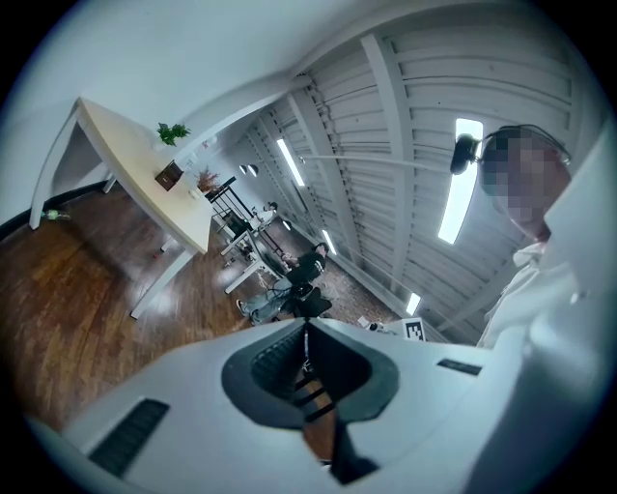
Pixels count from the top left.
Say the depth of pixel (402, 226).
Answer:
About 2.02 m from the camera.
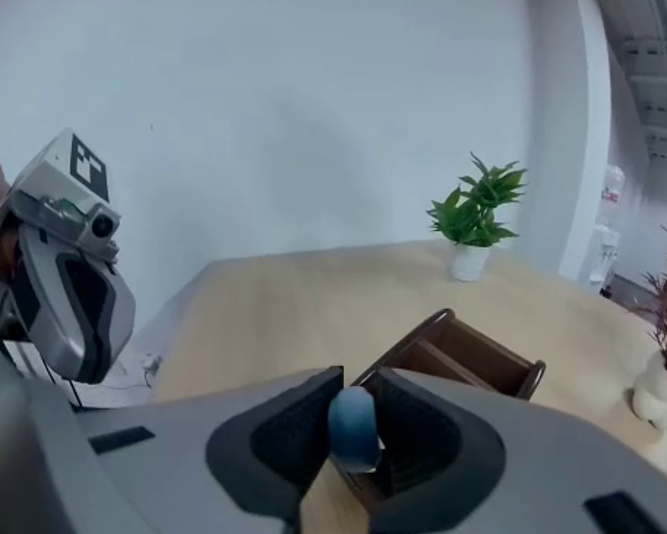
Say the depth of pixel (389, 148).
Answer:
About 0.63 m from the camera.
